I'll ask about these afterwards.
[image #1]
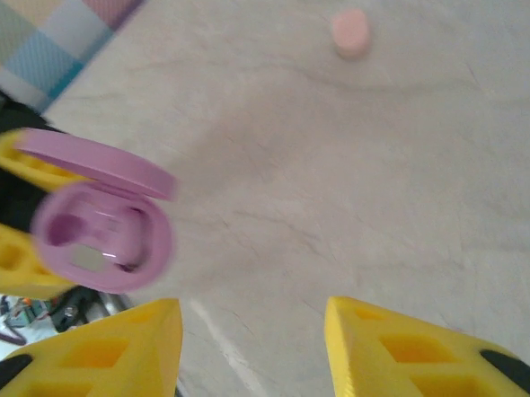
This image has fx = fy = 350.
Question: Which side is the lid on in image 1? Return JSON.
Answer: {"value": "left"}

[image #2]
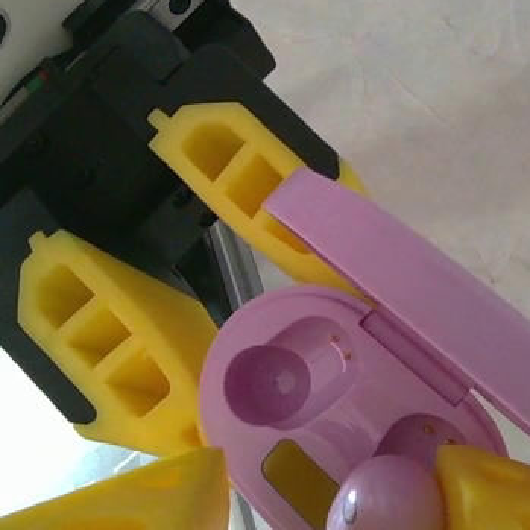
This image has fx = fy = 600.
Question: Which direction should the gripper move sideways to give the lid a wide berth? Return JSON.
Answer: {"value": "left"}

